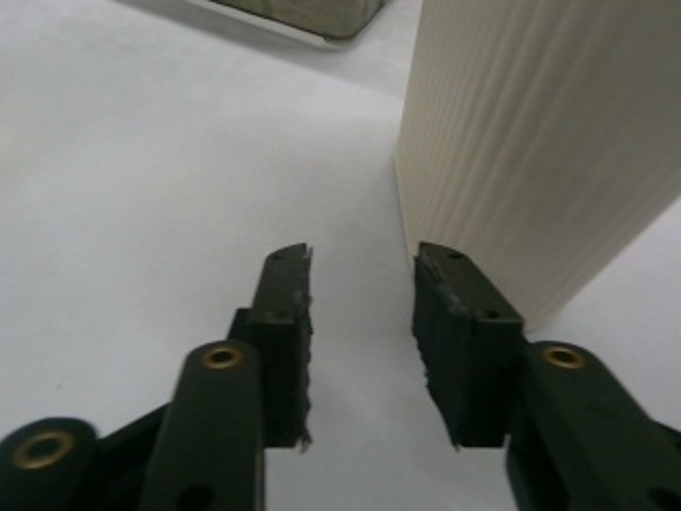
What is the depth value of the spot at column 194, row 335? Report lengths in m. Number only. 0.150
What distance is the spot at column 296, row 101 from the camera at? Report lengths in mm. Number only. 208
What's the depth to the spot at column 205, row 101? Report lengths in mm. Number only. 206
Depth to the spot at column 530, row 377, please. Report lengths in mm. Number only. 70
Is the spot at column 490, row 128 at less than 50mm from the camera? No
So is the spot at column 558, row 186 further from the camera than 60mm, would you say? Yes
